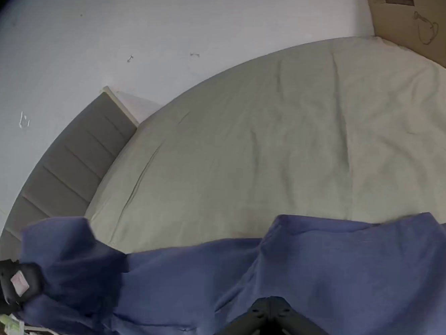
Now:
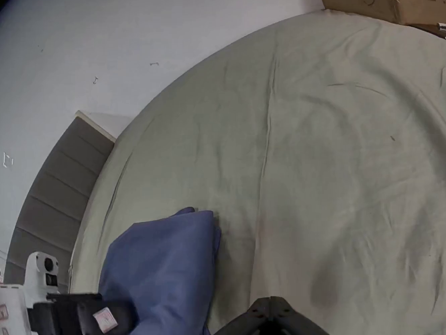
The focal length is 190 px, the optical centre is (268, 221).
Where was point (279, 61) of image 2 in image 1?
[344, 88]
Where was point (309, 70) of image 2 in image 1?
[380, 108]
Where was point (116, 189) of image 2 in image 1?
[139, 179]
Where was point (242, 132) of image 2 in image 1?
[314, 159]
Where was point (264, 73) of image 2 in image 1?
[330, 97]
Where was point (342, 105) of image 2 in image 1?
[419, 160]
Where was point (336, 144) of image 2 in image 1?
[417, 202]
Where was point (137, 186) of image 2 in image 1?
[169, 184]
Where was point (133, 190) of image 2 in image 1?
[163, 187]
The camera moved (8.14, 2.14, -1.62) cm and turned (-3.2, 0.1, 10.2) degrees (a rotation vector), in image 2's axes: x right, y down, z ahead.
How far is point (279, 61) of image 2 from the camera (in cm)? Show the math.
In image 1: (344, 88)
Lens distortion: too large to triangulate
Estimated depth ≈ 31.6 cm
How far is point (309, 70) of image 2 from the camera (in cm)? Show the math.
In image 1: (380, 108)
Lens distortion: too large to triangulate
Estimated depth ≈ 25.4 cm
